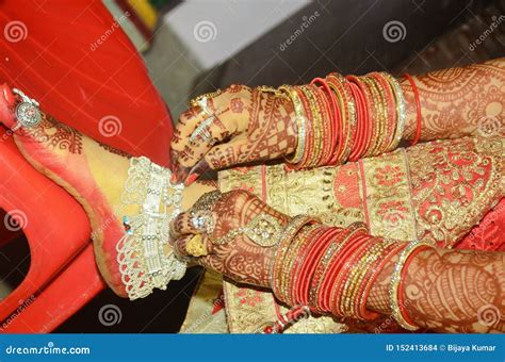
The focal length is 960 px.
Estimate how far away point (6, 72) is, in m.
0.833
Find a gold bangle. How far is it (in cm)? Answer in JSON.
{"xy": [344, 115], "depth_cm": 70.5}
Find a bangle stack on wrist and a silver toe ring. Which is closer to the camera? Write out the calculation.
Bangle stack on wrist: at (337, 268), depth ≈ 63.9 cm
Silver toe ring: at (27, 112), depth ≈ 70.6 cm
Comparison: 63.9 < 70.6
Answer: bangle stack on wrist
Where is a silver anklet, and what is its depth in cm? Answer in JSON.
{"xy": [148, 229], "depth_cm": 74.1}
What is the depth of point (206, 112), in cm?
69.7
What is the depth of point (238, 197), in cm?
68.1
